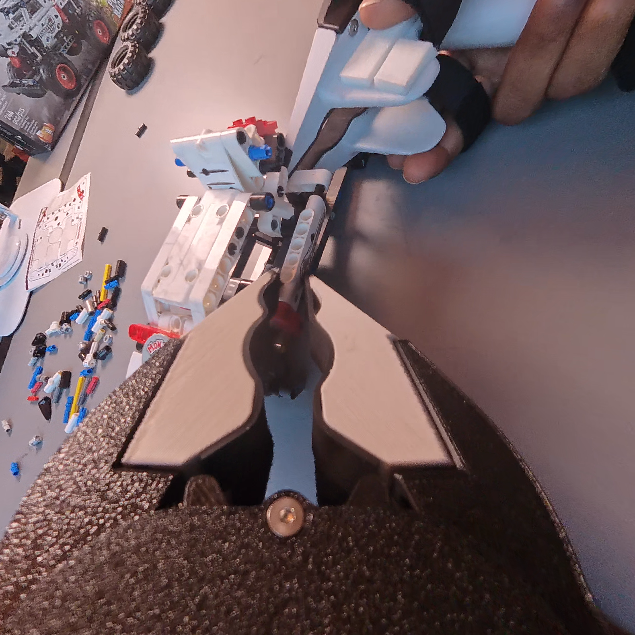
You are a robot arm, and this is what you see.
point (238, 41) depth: 31.4 centimetres
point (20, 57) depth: 40.1 centimetres
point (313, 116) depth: 15.3 centimetres
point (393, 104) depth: 13.6 centimetres
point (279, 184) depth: 14.2 centimetres
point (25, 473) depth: 28.9 centimetres
